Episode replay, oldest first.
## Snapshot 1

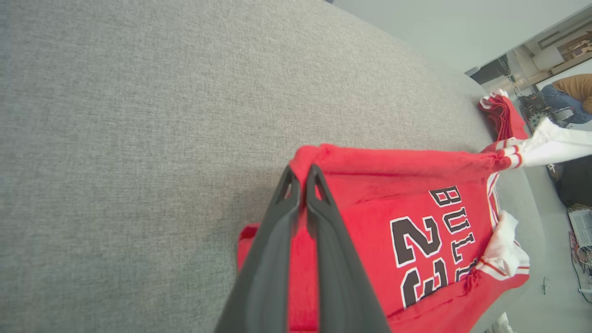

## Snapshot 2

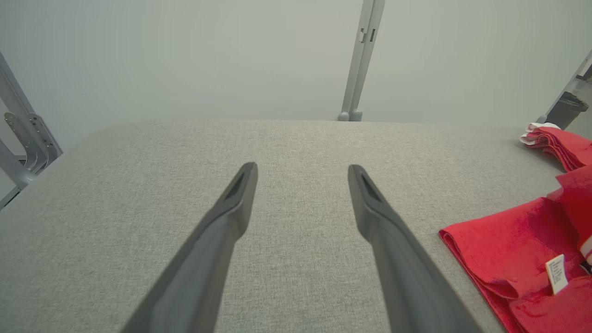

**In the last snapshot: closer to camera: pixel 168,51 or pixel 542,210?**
Should be pixel 542,210.

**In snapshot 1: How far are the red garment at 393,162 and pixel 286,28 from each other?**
It comes to 16.9 centimetres.

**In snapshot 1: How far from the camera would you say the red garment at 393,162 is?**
About 18.3 centimetres from the camera.

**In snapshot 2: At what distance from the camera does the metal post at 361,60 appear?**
Close to 68.0 centimetres.

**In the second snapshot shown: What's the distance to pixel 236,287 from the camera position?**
19.1 centimetres or so.

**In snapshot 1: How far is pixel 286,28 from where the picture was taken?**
Pixel 286,28 sits about 22.9 centimetres away.

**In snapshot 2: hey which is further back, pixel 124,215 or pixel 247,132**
Pixel 247,132 is the farther one.

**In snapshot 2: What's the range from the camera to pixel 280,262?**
Looks like 21.0 centimetres.

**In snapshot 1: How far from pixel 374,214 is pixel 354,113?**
It comes to 10.4 centimetres.

